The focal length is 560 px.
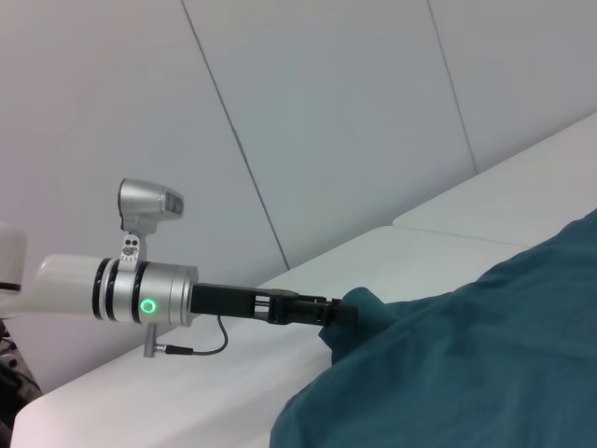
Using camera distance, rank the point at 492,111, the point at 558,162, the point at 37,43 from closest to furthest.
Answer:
the point at 37,43 < the point at 558,162 < the point at 492,111

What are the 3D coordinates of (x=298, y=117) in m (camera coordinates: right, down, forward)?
(-0.008, -0.174, 0.901)

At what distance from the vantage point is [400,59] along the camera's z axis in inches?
37.18

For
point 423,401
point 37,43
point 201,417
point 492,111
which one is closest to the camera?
point 423,401

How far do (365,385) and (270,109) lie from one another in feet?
1.752

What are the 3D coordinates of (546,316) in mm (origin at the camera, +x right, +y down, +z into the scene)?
(197, 73, 463)

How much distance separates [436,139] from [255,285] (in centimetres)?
40.4

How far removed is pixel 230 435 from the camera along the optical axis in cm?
50.0

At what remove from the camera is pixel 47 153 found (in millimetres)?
777

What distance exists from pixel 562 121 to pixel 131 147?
0.781 meters

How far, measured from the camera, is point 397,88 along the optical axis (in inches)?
37.45

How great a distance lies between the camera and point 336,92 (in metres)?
0.916

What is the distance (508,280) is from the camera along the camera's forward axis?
552 millimetres

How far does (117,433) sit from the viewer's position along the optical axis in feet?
1.910

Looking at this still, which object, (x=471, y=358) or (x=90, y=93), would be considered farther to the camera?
(x=90, y=93)

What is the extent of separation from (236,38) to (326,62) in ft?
0.483

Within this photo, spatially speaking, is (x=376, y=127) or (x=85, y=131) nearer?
(x=85, y=131)

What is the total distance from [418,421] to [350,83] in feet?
2.086

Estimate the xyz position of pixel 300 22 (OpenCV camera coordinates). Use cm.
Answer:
(-0.4, -31.4, 87.7)

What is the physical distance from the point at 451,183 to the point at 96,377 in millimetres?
661

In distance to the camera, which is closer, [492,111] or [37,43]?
[37,43]

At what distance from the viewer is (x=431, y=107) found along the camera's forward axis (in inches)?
38.53

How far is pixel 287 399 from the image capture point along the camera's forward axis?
52.3 cm
